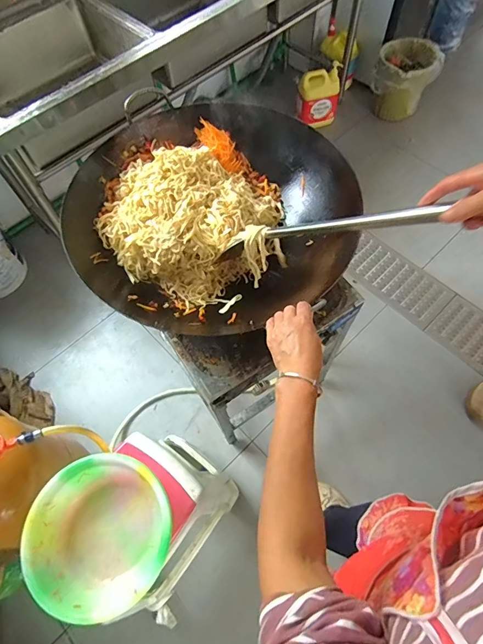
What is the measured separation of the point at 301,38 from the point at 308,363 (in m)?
2.317

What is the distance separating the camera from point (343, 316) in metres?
0.897

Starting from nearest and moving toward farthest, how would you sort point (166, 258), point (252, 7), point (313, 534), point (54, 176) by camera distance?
point (313, 534), point (166, 258), point (54, 176), point (252, 7)

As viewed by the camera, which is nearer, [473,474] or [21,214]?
[473,474]

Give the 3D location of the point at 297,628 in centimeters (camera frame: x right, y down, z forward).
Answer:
(4.1, 22.6, 27.9)

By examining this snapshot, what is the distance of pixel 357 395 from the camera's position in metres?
1.467

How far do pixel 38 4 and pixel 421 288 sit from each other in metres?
1.806

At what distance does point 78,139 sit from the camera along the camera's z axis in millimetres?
1257

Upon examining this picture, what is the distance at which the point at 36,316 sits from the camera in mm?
1685

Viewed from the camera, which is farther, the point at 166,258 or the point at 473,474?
the point at 473,474

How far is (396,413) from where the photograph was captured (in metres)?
1.444

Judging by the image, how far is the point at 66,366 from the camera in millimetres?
1553

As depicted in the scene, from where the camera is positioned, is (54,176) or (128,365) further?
(128,365)

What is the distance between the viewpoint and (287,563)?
0.342 meters

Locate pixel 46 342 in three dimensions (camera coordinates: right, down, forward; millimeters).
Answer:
(-830, 88, 1620)

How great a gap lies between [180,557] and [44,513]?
439 mm

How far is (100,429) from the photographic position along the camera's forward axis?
4.823 ft

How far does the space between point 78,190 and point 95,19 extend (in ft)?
3.382

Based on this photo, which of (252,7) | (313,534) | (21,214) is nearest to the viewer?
(313,534)

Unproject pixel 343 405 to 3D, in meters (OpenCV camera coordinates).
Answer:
(0.390, 0.321, 1.456)

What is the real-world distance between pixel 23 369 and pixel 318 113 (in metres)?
1.919

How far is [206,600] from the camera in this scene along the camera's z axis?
119.4cm

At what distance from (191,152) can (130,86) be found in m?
0.599
